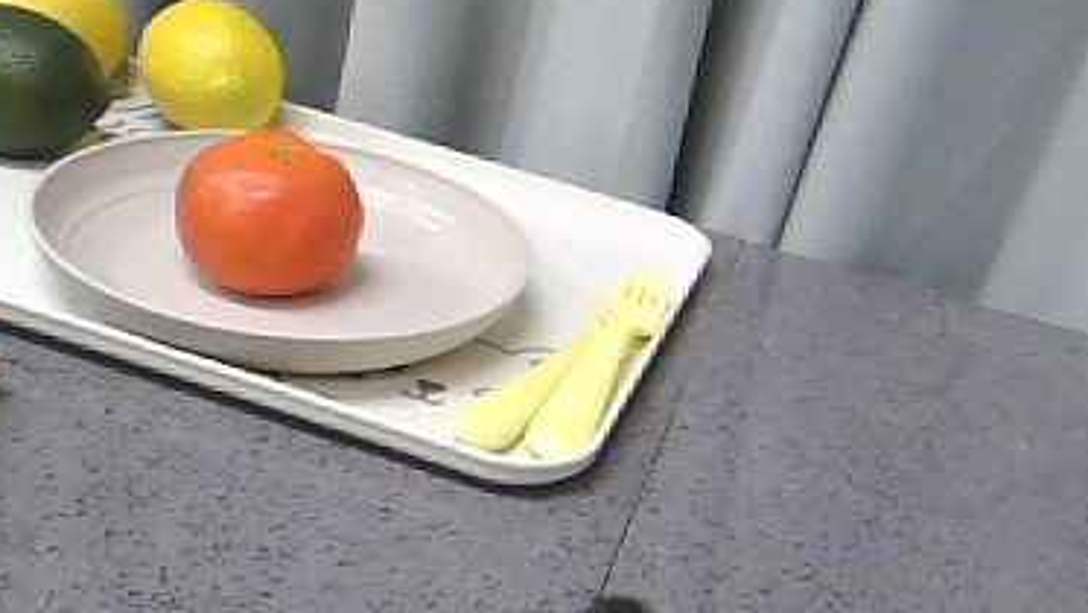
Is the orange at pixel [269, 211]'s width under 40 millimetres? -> No
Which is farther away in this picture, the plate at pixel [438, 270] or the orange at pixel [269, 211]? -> The plate
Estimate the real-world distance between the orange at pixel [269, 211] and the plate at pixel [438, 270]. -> 11.0 centimetres
